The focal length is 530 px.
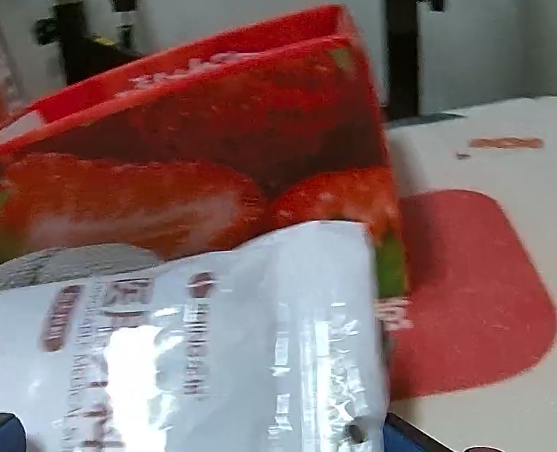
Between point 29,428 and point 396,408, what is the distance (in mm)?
136

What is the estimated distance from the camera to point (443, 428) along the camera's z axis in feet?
0.59

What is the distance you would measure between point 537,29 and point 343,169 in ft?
2.84

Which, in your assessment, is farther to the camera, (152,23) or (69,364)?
(152,23)

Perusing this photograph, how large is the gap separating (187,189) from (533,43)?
0.95m

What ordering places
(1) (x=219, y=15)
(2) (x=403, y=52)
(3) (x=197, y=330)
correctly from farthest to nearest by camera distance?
(1) (x=219, y=15)
(2) (x=403, y=52)
(3) (x=197, y=330)

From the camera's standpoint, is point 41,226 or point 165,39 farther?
point 165,39

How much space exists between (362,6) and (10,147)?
3.209 ft

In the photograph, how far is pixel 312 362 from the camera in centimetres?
14.1

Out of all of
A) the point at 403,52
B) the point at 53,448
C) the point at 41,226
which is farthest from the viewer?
the point at 403,52

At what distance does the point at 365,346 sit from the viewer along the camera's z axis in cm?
14.2

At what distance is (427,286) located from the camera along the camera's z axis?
0.26m

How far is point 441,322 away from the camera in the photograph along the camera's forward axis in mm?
234

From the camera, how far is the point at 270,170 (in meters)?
0.24

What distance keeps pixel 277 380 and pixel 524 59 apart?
1118mm

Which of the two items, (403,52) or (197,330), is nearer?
(197,330)

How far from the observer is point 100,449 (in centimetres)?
12.9

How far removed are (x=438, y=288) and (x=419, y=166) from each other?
0.16 meters

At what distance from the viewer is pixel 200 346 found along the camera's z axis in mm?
148

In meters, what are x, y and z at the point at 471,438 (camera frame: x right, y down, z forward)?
(0.072, 0.074, 0.172)

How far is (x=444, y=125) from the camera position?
0.47 m

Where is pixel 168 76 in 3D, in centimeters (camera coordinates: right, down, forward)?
(-9.2, -13.2, 44.3)

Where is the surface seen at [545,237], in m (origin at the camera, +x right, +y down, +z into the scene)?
(0.149, 0.002, 0.267)
